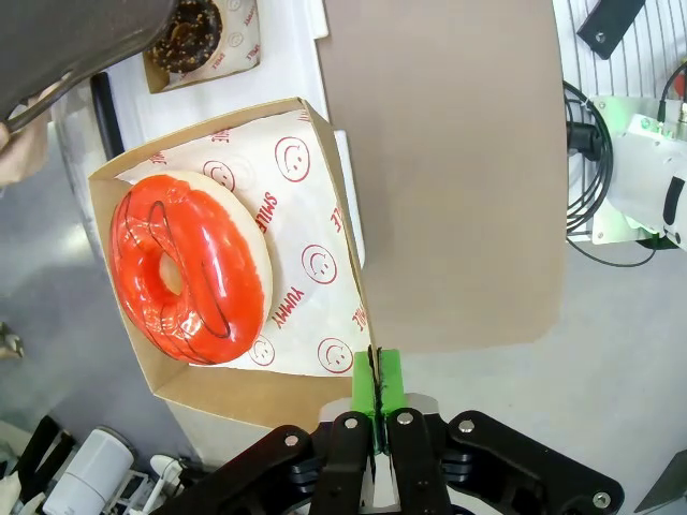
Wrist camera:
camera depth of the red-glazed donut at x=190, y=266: 143 mm
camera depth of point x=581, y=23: 413 mm
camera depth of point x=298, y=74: 374 mm
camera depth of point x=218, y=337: 153 mm
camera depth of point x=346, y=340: 177 mm
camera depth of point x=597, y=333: 1210 mm
